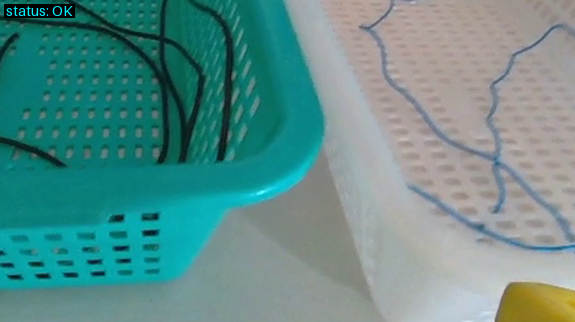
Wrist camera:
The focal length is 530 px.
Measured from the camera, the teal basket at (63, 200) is 0.132 m away.
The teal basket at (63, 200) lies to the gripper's left.
